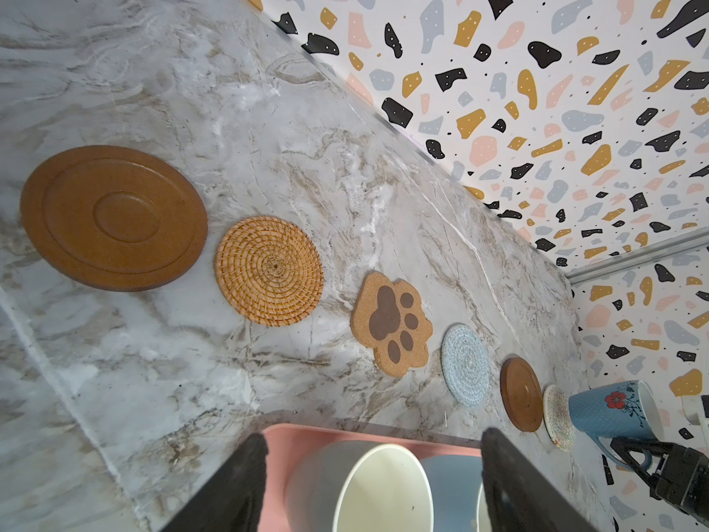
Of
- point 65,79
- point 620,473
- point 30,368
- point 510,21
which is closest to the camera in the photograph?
point 30,368

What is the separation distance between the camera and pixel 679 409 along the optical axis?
554mm

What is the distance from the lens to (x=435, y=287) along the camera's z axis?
17.29 inches

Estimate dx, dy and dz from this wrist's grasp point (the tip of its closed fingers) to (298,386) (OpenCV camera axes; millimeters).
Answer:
(-57, 52, 190)

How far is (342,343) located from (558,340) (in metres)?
0.553

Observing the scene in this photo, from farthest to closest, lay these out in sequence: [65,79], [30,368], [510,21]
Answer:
[510,21], [65,79], [30,368]

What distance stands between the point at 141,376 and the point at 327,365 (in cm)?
15.1

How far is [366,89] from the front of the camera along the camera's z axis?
0.503m

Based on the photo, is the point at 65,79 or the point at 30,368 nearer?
the point at 30,368

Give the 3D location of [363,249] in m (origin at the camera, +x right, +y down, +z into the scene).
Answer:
(0.012, -0.018, 0.382)

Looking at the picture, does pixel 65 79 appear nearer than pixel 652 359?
Yes

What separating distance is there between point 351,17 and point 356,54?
0.143ft

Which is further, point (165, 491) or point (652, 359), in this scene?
point (652, 359)

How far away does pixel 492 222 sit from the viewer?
60.0 centimetres

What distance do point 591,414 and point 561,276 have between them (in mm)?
392

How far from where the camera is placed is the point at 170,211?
0.261 metres

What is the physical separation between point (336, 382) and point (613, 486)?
717 mm

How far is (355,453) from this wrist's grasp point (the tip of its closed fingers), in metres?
0.126

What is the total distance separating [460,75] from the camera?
46.3 cm

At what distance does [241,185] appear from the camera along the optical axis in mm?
316

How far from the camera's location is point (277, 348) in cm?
28.2

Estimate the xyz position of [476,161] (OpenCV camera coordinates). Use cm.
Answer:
(23.9, -19.0, 57.8)

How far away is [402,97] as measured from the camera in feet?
1.655

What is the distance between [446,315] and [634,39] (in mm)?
423

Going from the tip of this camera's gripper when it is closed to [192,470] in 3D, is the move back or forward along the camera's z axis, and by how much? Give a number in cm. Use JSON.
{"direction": "forward", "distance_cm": 12.8}

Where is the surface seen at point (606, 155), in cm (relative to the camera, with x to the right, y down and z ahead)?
(45.8, -18.6, 52.3)

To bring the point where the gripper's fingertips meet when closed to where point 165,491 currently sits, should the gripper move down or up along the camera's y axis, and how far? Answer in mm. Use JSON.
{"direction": "down", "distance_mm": 90}
